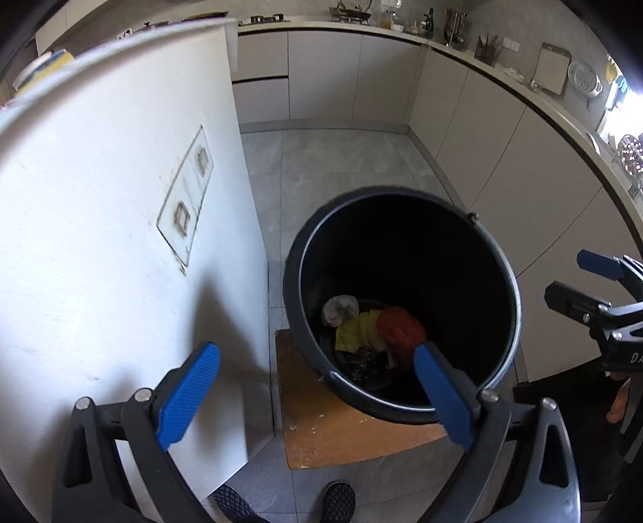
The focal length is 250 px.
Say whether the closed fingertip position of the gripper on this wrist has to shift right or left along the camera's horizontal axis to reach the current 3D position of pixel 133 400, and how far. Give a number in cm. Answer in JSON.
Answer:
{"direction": "left", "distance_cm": 6.2}

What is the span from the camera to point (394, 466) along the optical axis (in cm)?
62.0

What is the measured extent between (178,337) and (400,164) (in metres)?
1.52

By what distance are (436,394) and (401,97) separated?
1823mm

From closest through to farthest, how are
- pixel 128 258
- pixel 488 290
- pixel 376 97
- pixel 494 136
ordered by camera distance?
1. pixel 128 258
2. pixel 488 290
3. pixel 494 136
4. pixel 376 97

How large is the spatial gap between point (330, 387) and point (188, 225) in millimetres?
224

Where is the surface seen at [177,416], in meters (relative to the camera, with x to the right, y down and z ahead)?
(-0.048, 0.051, 0.067)

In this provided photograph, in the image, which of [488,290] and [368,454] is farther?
[368,454]

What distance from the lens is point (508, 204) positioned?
75.9cm

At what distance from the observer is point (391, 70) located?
3.608ft

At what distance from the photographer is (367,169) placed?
1306 mm

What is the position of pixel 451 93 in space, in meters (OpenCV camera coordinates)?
(0.748, -0.974, 0.900)

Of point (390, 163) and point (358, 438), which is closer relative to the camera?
point (358, 438)

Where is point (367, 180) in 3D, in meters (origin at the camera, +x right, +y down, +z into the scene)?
(0.299, -0.516, 1.258)

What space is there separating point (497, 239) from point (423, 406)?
1.07 m

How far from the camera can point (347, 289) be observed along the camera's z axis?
38.5cm

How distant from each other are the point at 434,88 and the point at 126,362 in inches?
67.67

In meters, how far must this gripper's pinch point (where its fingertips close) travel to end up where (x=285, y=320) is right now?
0.76

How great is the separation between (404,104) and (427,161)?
1.501ft

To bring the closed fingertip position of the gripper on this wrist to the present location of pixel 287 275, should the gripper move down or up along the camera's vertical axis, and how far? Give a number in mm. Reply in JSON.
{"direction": "up", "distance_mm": 34}

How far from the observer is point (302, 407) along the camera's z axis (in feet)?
1.18

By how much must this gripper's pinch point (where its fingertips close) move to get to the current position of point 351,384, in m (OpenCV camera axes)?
(0.026, 0.040, 0.024)

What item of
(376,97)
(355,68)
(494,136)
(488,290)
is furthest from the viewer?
(376,97)

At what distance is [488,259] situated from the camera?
22.7cm

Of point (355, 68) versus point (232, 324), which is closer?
point (232, 324)

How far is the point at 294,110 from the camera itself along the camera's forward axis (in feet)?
4.53

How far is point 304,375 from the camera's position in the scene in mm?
385
